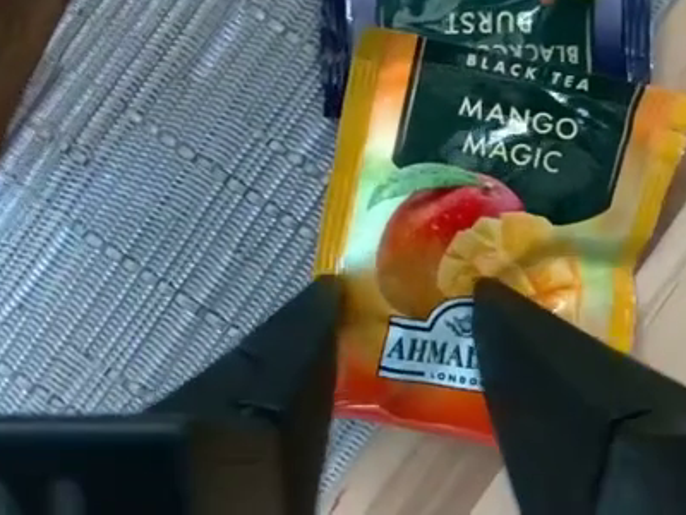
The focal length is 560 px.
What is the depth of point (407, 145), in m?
0.105
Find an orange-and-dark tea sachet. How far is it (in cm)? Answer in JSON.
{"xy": [508, 155], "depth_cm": 10.4}
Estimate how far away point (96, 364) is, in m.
0.118
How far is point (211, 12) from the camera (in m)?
0.115
